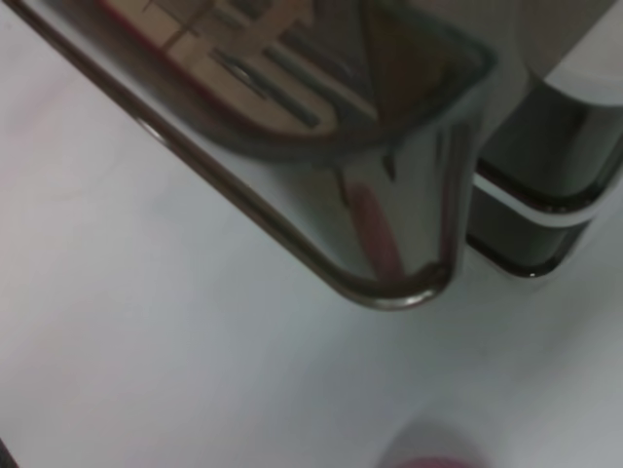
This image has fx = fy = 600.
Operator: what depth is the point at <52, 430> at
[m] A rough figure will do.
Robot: The camera sees the point at <52, 430> at a depth of 0.36 meters.
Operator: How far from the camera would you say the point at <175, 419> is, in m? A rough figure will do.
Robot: The camera is separated from the point at <175, 419> by 0.35 meters.
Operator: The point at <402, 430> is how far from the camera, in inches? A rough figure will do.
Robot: The range from the camera to the point at <402, 430> is 13 inches.
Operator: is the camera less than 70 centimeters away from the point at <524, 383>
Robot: Yes
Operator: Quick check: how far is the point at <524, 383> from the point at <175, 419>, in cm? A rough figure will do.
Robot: The point at <524, 383> and the point at <175, 419> sit about 19 centimeters from each other.
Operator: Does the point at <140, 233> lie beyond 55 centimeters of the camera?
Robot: No
